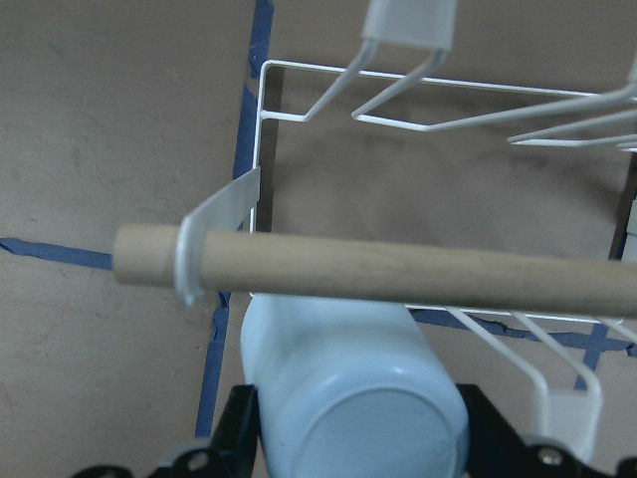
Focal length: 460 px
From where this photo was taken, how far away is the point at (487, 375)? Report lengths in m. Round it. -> 0.30m
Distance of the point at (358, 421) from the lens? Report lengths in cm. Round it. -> 12cm
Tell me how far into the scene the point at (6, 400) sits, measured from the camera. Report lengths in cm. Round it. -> 29cm
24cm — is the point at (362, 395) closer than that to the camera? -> yes
